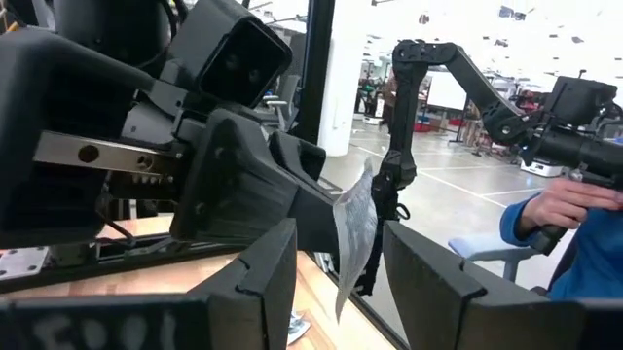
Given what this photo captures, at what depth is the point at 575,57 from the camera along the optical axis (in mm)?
4354

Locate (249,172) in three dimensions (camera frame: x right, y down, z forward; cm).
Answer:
(-2.7, -0.2, 13.5)

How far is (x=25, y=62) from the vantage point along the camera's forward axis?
0.077 meters

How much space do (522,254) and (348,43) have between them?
3601 millimetres

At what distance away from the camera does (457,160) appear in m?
5.185

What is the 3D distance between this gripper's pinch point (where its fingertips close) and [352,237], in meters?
0.004

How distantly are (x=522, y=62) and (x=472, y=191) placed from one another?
2246mm

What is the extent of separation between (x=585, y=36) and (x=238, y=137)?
592.0 cm

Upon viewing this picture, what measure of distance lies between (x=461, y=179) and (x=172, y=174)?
469.4 centimetres

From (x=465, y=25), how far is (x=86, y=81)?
18.440ft

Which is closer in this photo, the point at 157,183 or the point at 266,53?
the point at 157,183

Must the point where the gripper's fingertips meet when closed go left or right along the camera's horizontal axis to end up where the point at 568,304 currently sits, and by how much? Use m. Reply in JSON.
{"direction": "right", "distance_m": 0.021}

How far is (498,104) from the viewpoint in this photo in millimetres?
637

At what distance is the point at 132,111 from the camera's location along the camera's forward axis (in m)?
0.161

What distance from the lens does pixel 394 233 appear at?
3.67 inches

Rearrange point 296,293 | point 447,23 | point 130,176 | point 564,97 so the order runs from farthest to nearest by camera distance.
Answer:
1. point 447,23
2. point 564,97
3. point 296,293
4. point 130,176

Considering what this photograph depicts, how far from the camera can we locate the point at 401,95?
0.710m

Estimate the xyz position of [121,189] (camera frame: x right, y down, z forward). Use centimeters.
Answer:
(-7.5, 0.4, 12.2)

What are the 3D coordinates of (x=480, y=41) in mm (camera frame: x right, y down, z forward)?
(2483, -2047, 4671)

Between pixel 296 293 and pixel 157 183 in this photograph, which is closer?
pixel 157 183

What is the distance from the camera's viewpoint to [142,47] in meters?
0.180

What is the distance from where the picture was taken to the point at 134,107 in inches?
6.38

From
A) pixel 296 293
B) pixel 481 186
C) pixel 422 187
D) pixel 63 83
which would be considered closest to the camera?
pixel 63 83

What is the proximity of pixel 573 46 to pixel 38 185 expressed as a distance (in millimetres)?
5928

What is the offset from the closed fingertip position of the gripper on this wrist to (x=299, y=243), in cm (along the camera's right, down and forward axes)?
(-1.6, 0.8, 2.2)

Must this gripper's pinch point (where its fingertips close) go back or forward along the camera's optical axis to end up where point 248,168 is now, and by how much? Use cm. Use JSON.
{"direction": "forward", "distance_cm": 2.4}

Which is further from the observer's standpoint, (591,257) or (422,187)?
(422,187)
